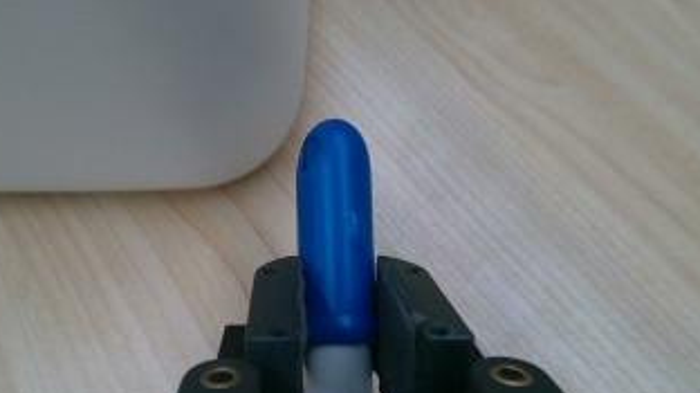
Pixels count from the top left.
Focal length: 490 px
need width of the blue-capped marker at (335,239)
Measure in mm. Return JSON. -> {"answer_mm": 15}
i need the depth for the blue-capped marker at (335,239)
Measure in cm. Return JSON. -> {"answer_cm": 9.7}
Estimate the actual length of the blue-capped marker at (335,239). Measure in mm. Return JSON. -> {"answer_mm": 47}
